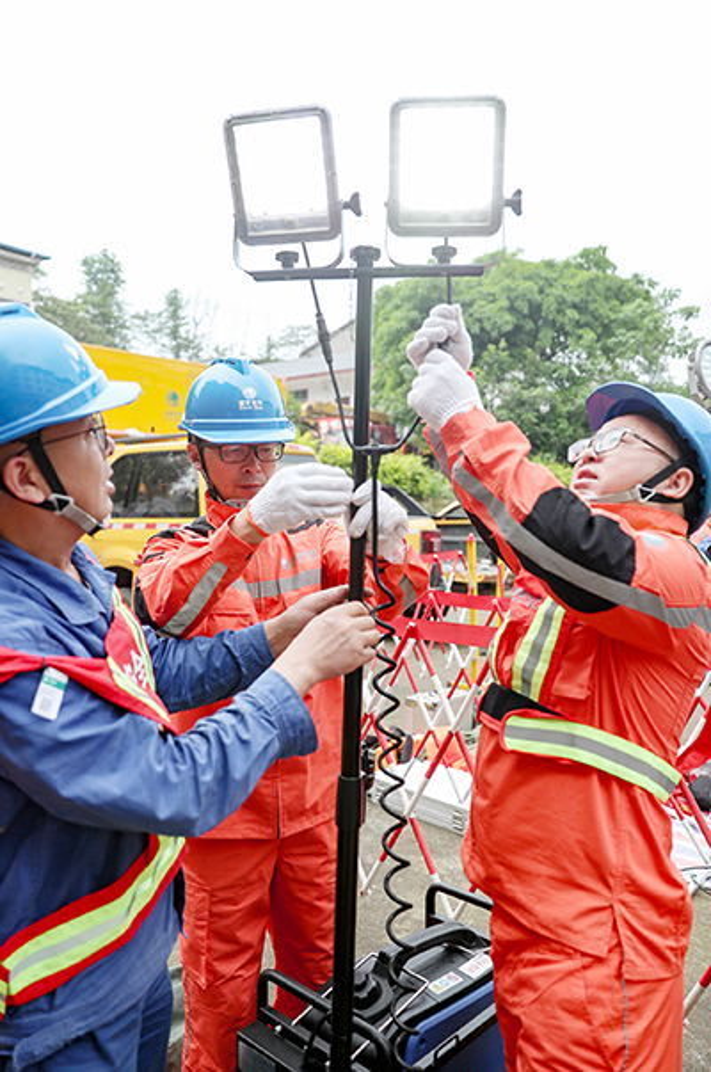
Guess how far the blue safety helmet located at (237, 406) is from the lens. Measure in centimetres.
183.0 centimetres
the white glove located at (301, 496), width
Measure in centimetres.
9.9 centimetres
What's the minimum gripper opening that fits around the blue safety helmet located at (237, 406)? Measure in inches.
9.7 inches
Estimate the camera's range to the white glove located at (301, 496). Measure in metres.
1.431 metres
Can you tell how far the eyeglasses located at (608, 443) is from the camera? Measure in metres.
1.501 metres
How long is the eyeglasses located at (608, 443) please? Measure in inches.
7.8 inches
